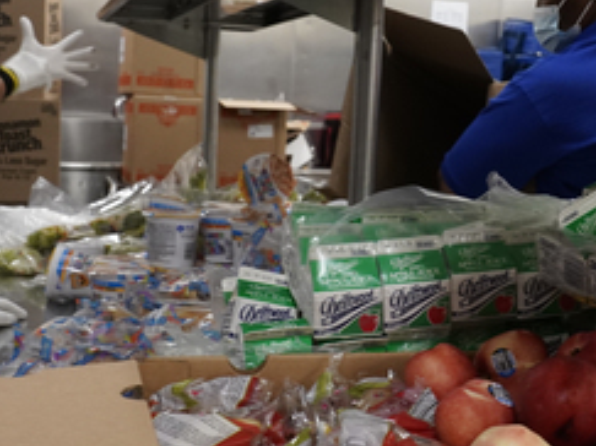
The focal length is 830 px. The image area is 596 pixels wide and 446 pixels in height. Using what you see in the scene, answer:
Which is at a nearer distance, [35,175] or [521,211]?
[521,211]

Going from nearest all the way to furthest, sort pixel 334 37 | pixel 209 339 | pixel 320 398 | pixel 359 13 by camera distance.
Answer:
pixel 320 398
pixel 209 339
pixel 359 13
pixel 334 37

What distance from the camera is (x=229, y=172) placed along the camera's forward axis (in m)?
4.68

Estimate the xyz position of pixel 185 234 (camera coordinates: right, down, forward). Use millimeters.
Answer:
(-289, 25, 2212)

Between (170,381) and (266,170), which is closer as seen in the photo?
(170,381)

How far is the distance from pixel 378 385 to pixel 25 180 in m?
3.98

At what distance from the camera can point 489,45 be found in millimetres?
6636

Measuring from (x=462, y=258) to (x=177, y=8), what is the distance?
208 cm

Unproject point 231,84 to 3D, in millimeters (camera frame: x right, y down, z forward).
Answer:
(-521, -1115, 6665)

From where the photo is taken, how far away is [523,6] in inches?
257

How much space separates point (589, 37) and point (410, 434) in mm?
1601

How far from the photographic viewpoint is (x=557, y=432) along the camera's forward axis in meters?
0.91

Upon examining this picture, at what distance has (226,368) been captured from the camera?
1183 millimetres

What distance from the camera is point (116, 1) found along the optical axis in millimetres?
2710

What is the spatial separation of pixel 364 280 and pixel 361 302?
0.10 ft

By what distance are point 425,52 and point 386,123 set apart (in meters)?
0.27

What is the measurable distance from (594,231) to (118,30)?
5.92 meters

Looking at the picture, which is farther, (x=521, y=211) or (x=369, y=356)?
(x=521, y=211)

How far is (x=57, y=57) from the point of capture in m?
3.32

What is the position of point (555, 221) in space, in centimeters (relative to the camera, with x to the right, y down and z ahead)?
(40, 0, 125)

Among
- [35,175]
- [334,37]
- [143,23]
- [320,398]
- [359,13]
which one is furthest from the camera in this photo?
[334,37]

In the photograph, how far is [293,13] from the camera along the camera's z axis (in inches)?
108

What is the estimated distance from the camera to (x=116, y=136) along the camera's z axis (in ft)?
21.5
